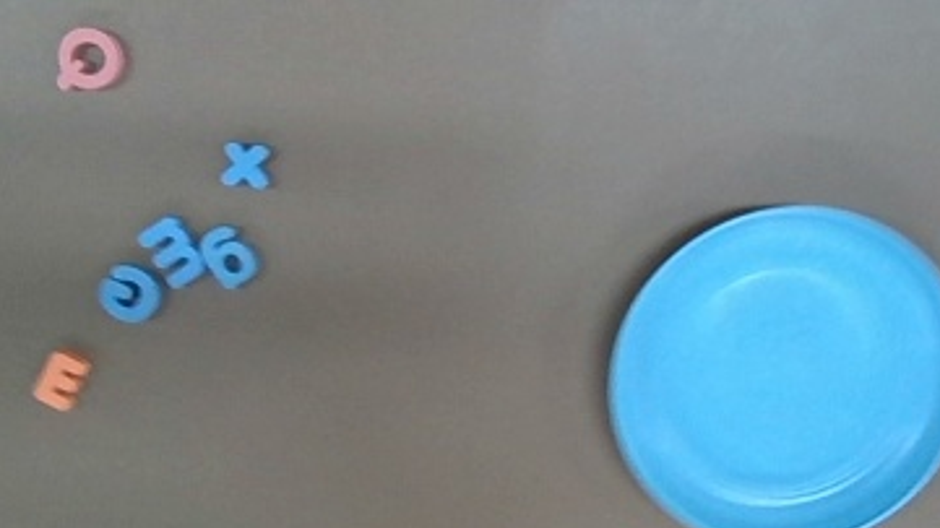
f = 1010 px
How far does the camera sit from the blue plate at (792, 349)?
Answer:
57.5 cm
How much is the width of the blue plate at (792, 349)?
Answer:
20.1 cm
